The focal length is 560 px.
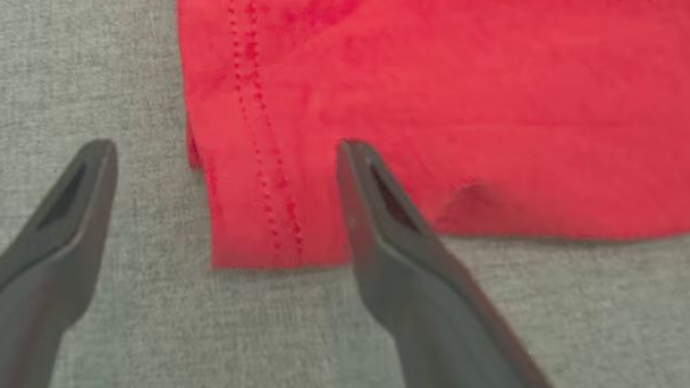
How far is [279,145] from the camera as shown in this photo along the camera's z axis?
0.420 ft

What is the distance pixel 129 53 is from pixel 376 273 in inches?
3.54

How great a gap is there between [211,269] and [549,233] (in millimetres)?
75

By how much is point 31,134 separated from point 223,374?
0.075 m

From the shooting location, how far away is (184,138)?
0.133 m

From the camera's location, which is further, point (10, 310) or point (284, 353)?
point (284, 353)

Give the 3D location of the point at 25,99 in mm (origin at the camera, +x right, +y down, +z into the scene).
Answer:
(-82, -24, 130)

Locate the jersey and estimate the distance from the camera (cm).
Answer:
(554, 53), 14.1 cm

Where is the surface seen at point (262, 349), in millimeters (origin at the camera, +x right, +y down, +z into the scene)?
(-18, 34, 125)

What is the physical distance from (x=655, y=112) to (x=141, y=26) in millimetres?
124

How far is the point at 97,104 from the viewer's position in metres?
0.132

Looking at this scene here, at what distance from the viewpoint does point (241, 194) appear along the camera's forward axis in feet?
0.402

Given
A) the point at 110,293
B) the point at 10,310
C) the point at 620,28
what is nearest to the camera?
the point at 10,310

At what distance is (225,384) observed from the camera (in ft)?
0.402

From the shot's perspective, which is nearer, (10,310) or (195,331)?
(10,310)

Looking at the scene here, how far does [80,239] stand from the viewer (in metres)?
0.077

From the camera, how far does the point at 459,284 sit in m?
0.082

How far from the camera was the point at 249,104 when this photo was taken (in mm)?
129
